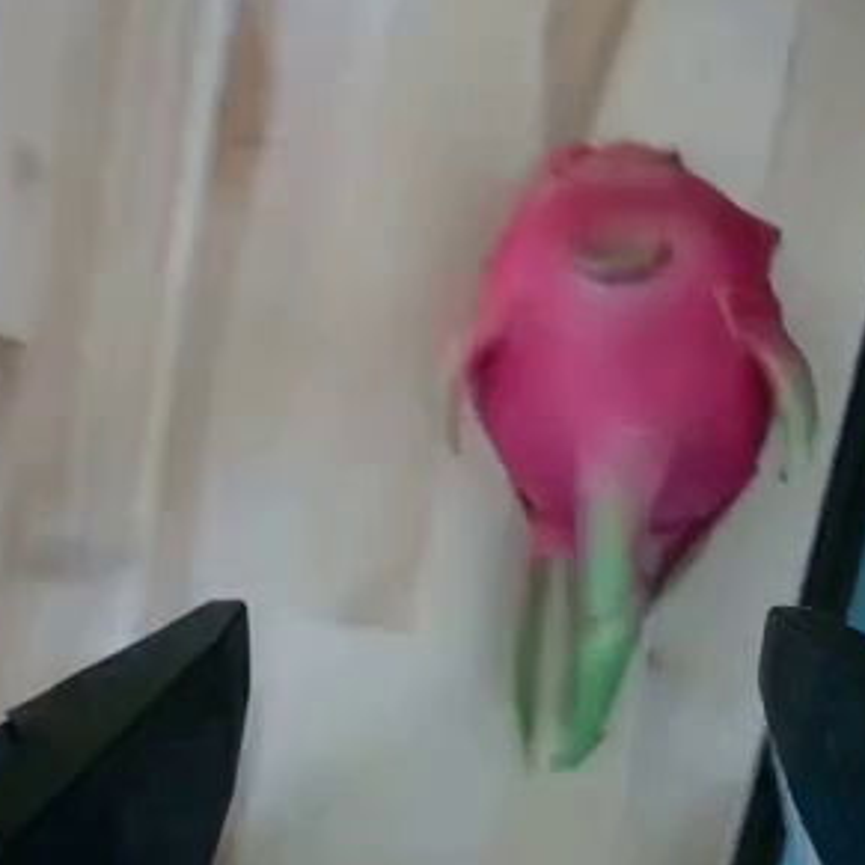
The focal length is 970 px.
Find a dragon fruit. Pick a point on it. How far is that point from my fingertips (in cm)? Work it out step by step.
Where the fingertips would meet: pixel (527, 653), depth ~ 11.0 cm
Dragon fruit: pixel (631, 373), depth ~ 23.9 cm
Ahead = object depth - fingertip depth = 23.9 - 11.0 = 12.9 cm
Right of the fingertips ~ 3.8 cm
Down from the fingertips ~ -4.7 cm
Straight-line distance = sqrt(ahead**2 + right**2 + down**2) = sqrt(12.9**2 + 3.8**2 + (-4.7)**2) = 14.2 cm
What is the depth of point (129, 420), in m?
0.29
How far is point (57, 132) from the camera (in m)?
0.28
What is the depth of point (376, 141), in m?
0.29
